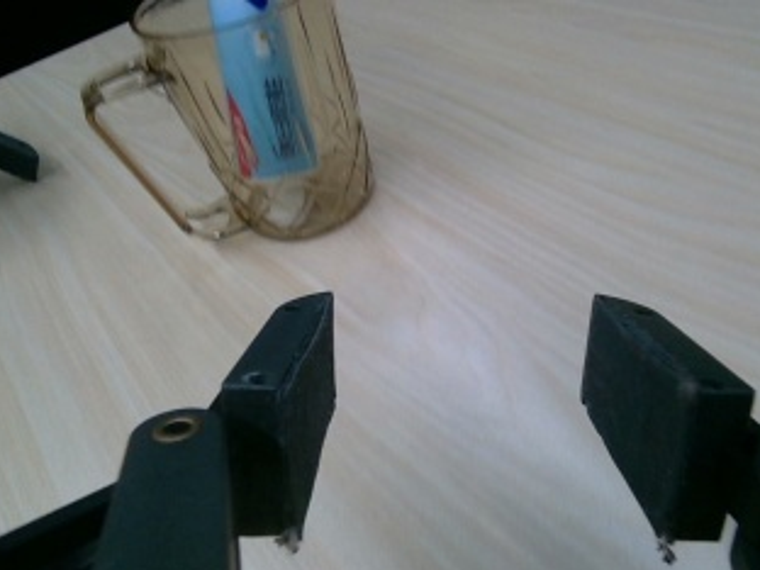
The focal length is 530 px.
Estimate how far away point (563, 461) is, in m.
0.167
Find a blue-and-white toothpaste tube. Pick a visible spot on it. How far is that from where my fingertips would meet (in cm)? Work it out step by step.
Where the fingertips would meet: at (450, 322), depth ≈ 11.2 cm
Blue-and-white toothpaste tube: at (274, 140), depth ≈ 21.1 cm
Ahead = object depth - fingertip depth = 21.1 - 11.2 = 9.9 cm
Right of the fingertips ≈ -6.3 cm
Down from the fingertips ≈ -6.7 cm
Distance = √(ahead² + right² + down²) = √(9.9² + (-6.3)² + (-6.7)²) = 13.5 cm
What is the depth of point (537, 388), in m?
0.185
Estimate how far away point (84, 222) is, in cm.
29.5
